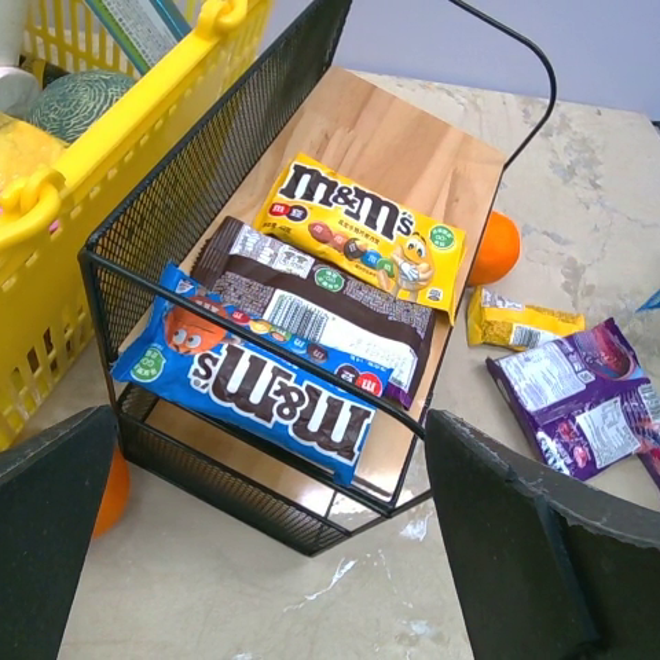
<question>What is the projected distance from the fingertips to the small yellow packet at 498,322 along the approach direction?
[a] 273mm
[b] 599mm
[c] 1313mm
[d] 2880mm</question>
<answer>[a]</answer>
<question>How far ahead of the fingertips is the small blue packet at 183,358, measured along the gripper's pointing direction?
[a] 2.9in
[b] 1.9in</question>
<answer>[a]</answer>
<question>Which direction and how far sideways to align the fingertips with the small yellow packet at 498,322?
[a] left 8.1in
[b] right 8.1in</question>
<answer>[b]</answer>
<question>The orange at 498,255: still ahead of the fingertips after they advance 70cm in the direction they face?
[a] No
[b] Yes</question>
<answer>[a]</answer>
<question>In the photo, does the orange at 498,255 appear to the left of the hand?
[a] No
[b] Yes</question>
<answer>[a]</answer>
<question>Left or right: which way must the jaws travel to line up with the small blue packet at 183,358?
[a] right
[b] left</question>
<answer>[b]</answer>
